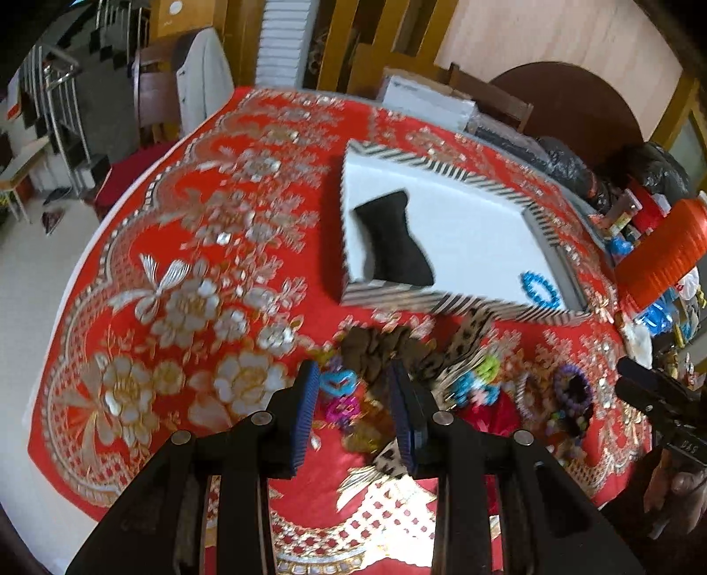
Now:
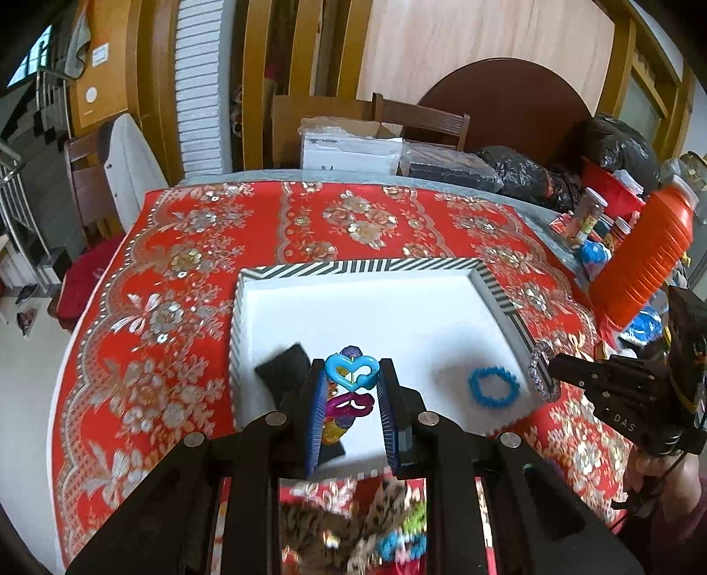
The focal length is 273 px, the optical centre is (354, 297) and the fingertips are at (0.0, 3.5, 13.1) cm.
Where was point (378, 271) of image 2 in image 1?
[456, 179]
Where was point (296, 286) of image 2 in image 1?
[388, 171]
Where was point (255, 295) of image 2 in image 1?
[352, 167]
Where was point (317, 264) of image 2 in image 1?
[411, 155]
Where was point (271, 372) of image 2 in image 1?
[373, 209]
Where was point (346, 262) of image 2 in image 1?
[434, 162]
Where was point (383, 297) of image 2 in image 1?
[454, 207]
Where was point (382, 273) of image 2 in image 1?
[458, 183]
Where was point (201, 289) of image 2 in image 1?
[299, 154]
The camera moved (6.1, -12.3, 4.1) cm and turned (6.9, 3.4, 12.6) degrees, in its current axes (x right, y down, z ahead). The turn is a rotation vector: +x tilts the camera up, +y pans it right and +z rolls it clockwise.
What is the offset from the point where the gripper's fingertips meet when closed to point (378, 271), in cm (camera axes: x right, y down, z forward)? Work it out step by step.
Match in image 1: (456, 179)
Lens distortion: too large to triangulate
Depth by eye ≈ 34.1 cm
Right of the camera = (x - centre x) * depth / focal length = (378 - 354) * 34.1 / 273 = 3.0 cm
Down from the camera = (y - centre y) * depth / focal length = (271 - 297) * 34.1 / 273 = -3.2 cm
From the fingertips = (right, down, depth) - fingertips = (3.0, -3.2, 34.1) - (0.0, 3.5, 13.1) = (3.0, -6.7, 21.0) cm
If I closed now, would that point be between the fingertips? no
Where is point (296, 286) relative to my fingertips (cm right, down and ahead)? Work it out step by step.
Match in image 1: (388, 171)
Lens distortion: too large to triangulate
Depth by eye ≈ 32.3 cm
Right of the camera = (x - centre x) * depth / focal length = (296 - 354) * 32.3 / 273 = -6.9 cm
Down from the camera = (y - centre y) * depth / focal length = (286 - 297) * 32.3 / 273 = -1.3 cm
From the fingertips = (right, down, depth) - fingertips = (-6.9, -1.3, 32.3) - (0.0, 3.5, 13.1) = (-6.9, -4.8, 19.2) cm
If I closed now, would that point be between the fingertips? no
